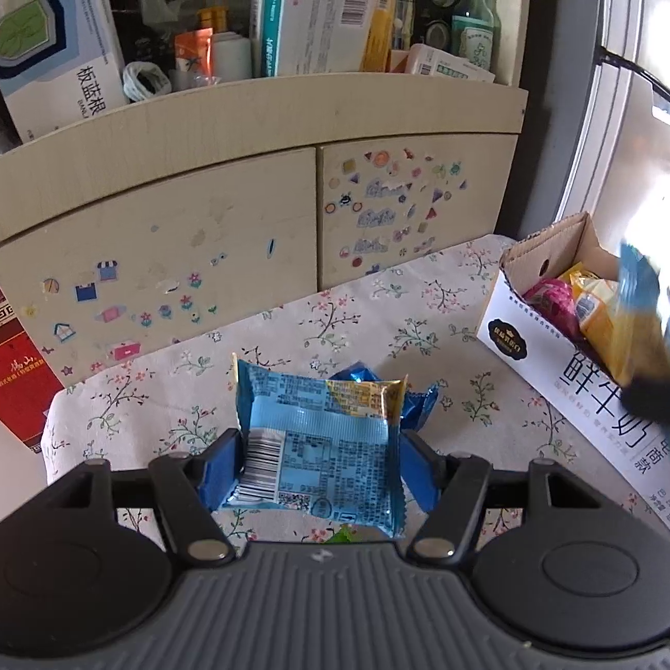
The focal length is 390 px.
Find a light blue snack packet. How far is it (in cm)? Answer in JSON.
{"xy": [318, 438], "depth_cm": 14.0}
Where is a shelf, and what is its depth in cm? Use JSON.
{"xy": [244, 98], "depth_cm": 21.5}
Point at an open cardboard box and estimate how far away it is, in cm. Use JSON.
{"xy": [599, 407], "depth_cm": 22.1}
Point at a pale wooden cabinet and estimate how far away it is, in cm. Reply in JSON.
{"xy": [202, 243], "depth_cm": 27.7}
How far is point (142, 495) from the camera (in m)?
0.085
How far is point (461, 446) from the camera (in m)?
0.249
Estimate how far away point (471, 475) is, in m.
0.089
